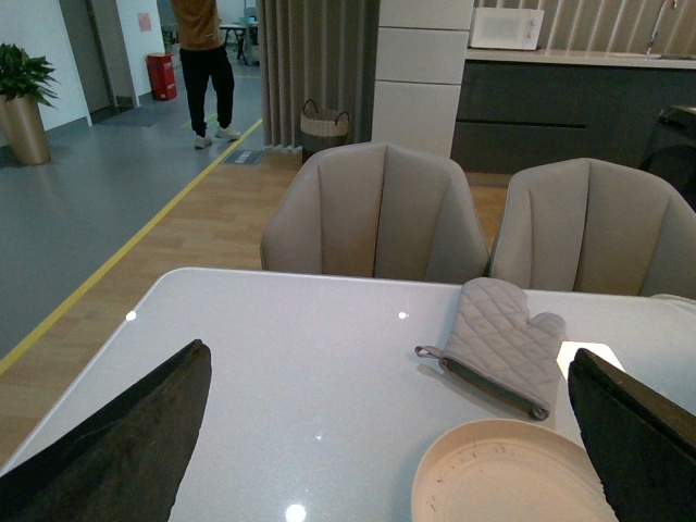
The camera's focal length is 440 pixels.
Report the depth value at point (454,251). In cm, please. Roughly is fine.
87 cm.
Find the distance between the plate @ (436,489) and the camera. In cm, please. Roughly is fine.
42 cm.
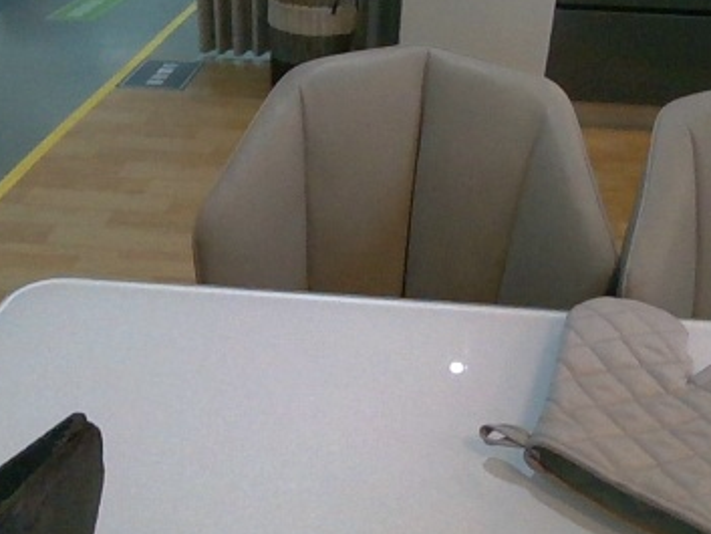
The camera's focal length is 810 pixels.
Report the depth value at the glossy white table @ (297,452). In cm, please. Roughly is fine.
60 cm.
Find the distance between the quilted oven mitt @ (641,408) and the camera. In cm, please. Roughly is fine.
60 cm.
